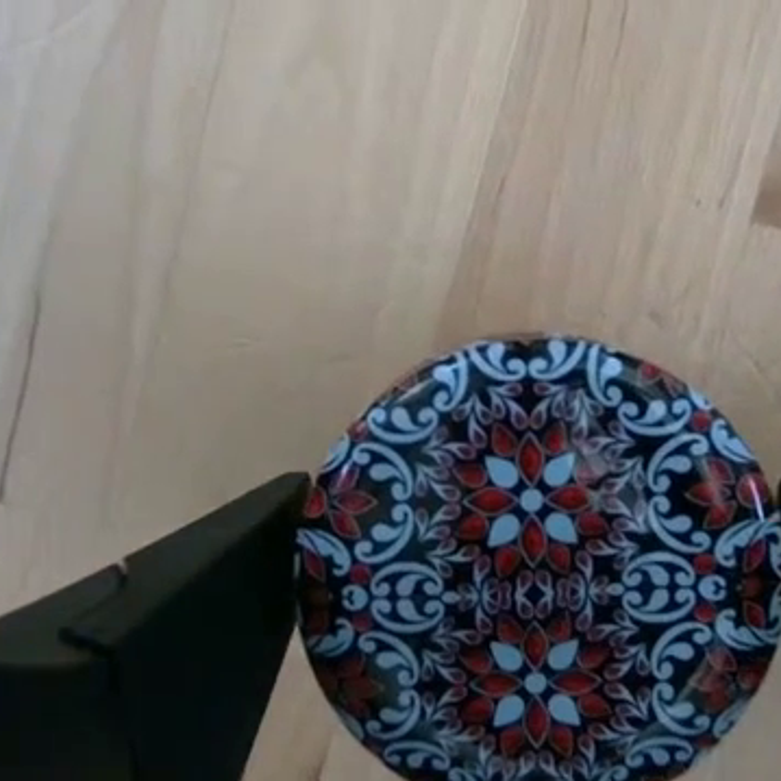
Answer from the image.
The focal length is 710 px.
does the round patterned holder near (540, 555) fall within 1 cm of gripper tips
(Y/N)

N

